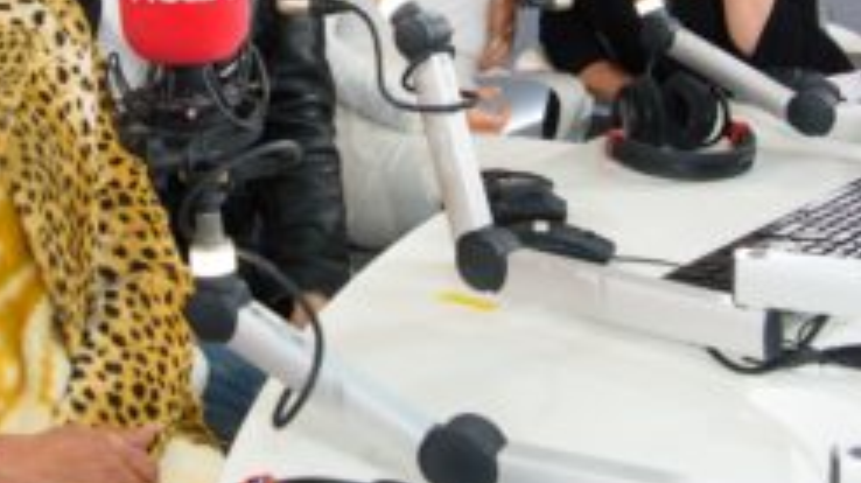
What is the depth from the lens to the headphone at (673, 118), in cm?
229.9
